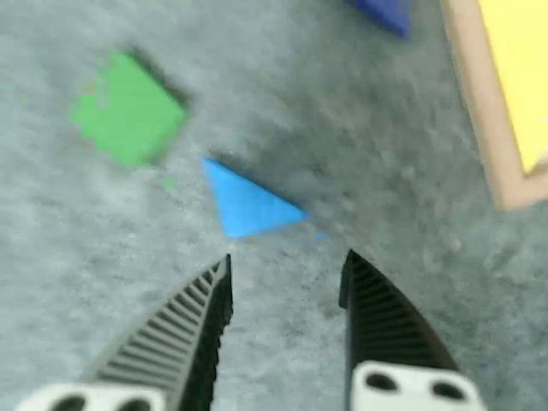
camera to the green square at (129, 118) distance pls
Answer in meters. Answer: 0.149
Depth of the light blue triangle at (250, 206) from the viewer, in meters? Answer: 0.154
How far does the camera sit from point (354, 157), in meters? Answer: 0.157
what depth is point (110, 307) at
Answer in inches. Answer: 6.7
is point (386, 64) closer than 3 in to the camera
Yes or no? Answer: No
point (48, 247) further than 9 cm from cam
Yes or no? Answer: Yes
